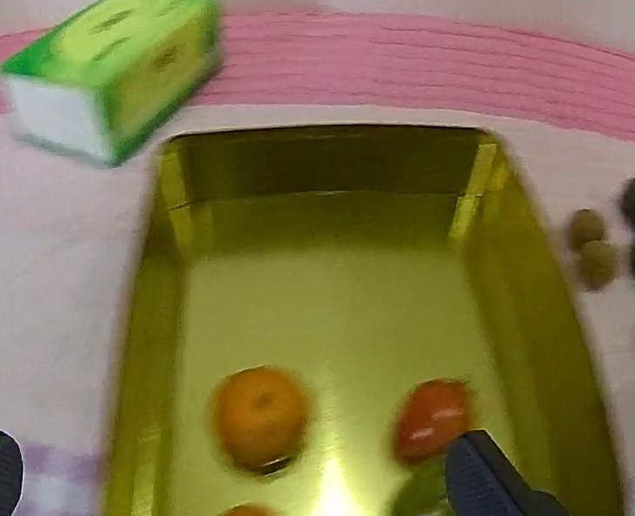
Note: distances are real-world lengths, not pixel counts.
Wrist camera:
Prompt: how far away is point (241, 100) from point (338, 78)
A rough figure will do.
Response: 3 inches

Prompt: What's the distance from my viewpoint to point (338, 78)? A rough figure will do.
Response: 15 inches

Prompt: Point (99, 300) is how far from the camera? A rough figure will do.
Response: 10 inches

